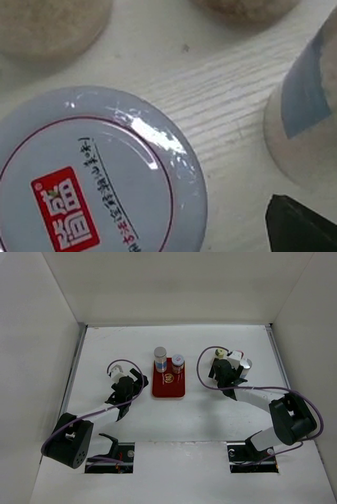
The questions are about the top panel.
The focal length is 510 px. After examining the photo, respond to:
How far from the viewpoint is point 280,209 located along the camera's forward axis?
0.14 m

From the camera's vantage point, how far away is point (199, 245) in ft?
0.41

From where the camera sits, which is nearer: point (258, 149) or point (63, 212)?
point (63, 212)

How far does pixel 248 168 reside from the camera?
0.22 metres

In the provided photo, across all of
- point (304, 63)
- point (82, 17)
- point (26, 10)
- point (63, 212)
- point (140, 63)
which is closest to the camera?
point (63, 212)

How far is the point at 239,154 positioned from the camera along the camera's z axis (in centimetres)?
21.9

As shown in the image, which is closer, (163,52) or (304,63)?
(304,63)

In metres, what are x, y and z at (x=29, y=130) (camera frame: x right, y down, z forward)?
(-0.035, 0.001, 0.125)

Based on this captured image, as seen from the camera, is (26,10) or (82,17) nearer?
(26,10)

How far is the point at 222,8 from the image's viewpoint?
221 millimetres

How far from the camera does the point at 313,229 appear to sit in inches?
4.41

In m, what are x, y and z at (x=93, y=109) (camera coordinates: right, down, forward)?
(-0.019, -0.004, 0.128)

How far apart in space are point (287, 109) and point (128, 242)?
0.08 meters

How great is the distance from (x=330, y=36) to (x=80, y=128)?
7.0 cm

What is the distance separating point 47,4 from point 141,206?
0.09m

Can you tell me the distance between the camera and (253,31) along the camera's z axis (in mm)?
229

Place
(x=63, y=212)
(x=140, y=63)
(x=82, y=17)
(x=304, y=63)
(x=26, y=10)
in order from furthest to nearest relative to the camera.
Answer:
(x=140, y=63)
(x=82, y=17)
(x=26, y=10)
(x=304, y=63)
(x=63, y=212)

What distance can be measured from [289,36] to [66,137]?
0.448 feet

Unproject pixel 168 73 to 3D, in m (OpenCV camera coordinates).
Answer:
(0.000, -0.023, 0.226)

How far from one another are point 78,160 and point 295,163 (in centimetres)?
9.7

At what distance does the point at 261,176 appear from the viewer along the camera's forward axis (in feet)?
0.71

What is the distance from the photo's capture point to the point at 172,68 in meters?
0.23

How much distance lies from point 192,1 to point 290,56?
0.164ft
